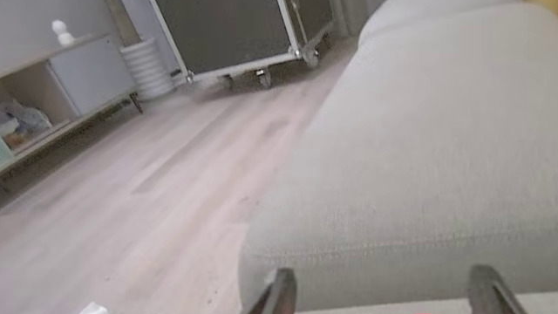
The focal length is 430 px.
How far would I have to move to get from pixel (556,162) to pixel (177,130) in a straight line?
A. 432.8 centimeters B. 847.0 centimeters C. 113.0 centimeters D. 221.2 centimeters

D

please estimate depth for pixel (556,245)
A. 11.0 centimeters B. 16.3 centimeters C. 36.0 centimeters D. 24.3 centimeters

C

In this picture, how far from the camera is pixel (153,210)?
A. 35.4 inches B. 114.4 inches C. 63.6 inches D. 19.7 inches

C

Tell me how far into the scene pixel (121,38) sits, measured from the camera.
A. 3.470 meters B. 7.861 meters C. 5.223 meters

A

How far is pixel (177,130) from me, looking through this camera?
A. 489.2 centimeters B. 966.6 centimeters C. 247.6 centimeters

C

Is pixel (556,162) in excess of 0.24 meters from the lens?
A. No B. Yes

B

